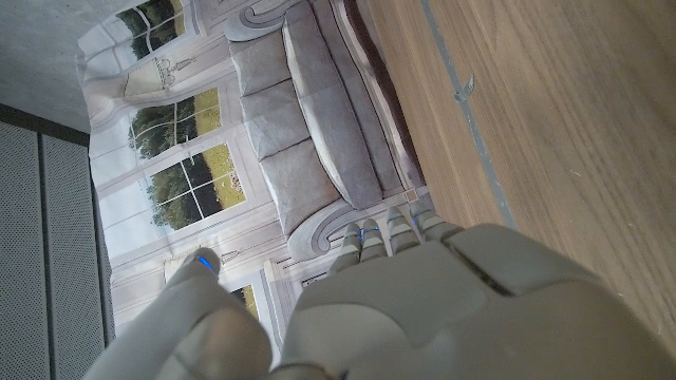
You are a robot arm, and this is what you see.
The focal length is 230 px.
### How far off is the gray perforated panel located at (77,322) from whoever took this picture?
1082 mm

